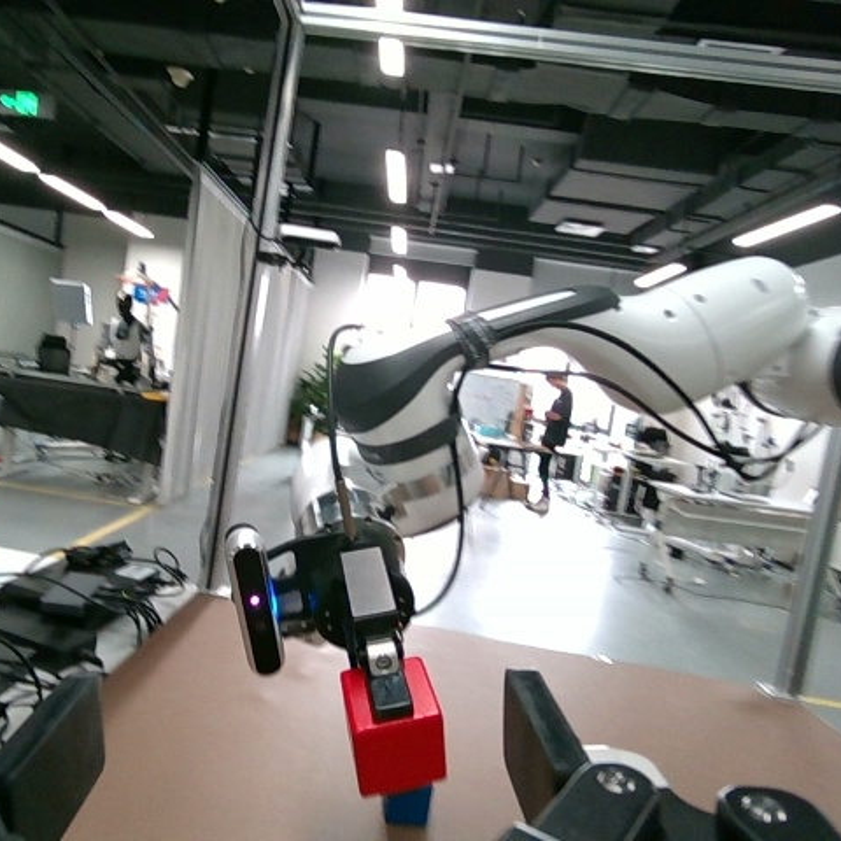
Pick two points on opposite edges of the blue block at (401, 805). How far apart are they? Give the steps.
Actual span ~ 4.9 cm
Opposite edges: (384, 805), (428, 805)
Span in pixels = 428 - 384 = 44 px
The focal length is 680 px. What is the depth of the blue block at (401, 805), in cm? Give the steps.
Depth = focal length * actual span / span in pixels = 680 * 4.9 / 44 = 75.7 cm
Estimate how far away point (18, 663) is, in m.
0.932
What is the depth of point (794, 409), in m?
0.620
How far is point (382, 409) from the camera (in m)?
0.559
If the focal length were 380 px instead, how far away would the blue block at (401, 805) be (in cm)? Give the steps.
Depth = focal length * actual span / span in pixels = 380 * 4.9 / 44 = 42.3 cm
